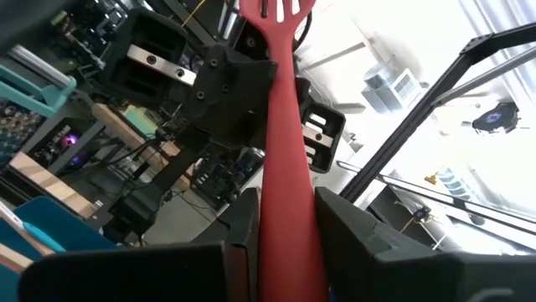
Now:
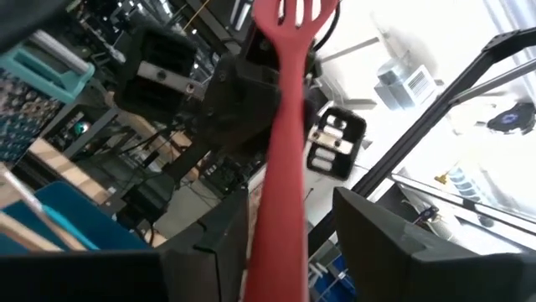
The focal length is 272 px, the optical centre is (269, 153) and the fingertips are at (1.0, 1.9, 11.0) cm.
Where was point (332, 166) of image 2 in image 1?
[314, 160]
